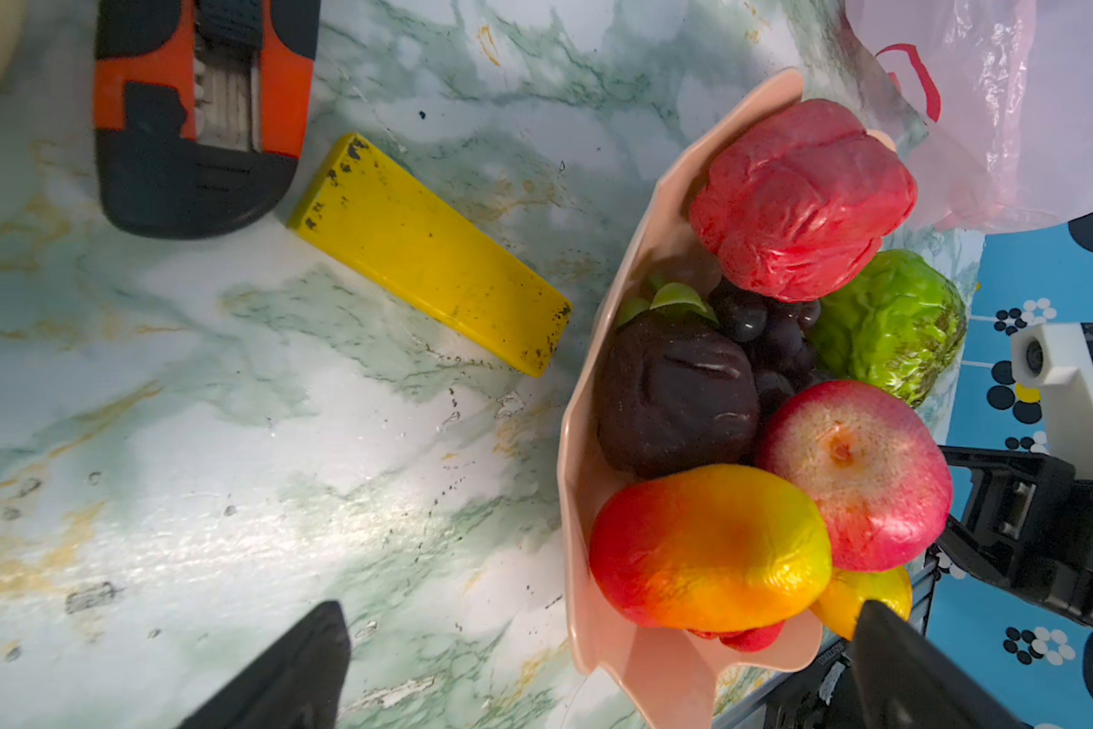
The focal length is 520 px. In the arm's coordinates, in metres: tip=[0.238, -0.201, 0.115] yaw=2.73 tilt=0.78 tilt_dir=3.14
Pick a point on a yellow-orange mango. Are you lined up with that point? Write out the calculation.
Yellow-orange mango: at (706, 549)
Where the gripper would land if it went straight down: (377, 453)
Offset right in the image ≈ 0.054 m
Offset up in the image ≈ -0.014 m
Image right, in the arm's axes = (cos(yaw), sin(yaw)) = (cos(2.73), sin(2.73)) = (-0.916, 0.400)
Image up, in the arm's axes = (-sin(yaw), cos(yaw)) = (-0.400, -0.916)
Move = offset right × image right + offset up × image up = 0.054 × (-0.916, 0.400) + (-0.014) × (-0.400, -0.916) = (-0.044, 0.034) m
Goal = tip + move = (0.238, -0.201) + (-0.044, 0.034) = (0.194, -0.167) m
Length of the move = √((-0.044)² + 0.034²) = 0.056 m
Lined up (within 0.02 m)? 0.056 ≥ 0.02, so no
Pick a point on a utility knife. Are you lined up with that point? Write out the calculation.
Utility knife: at (202, 62)
Where the gripper would land if it went straight down: (377, 453)
Offset right in the image ≈ -0.037 m
Offset up in the image ≈ 0.102 m
Image right, in the arm's axes = (cos(yaw), sin(yaw)) = (cos(2.73), sin(2.73)) = (-0.916, 0.400)
Image up, in the arm's axes = (-sin(yaw), cos(yaw)) = (-0.400, -0.916)
Move = offset right × image right + offset up × image up = -0.037 × (-0.916, 0.400) + 0.102 × (-0.400, -0.916) = (-0.007, -0.108) m
Goal = tip + move = (0.238, -0.201) + (-0.007, -0.108) = (0.231, -0.309) m
Length of the move = √((-0.007)² + (-0.108)²) = 0.108 m
Lined up (within 0.02 m)? 0.108 ≥ 0.02, so no
